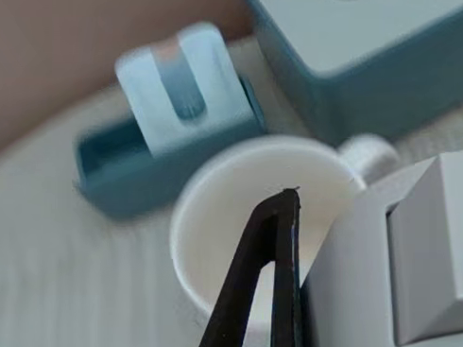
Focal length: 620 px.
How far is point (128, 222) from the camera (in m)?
0.421
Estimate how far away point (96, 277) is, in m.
0.406
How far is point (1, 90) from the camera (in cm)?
45.9
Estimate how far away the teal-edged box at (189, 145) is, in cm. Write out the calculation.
Actual size ≈ 12.1 cm
Edges: (76, 186), (263, 119)
Apparent size = √((263 − 76)² + (186 − 119)²) = 199 px
Distance = focal length × actual size ÷ apparent size = 620 × 12.1 ÷ 199 = 37.7 cm
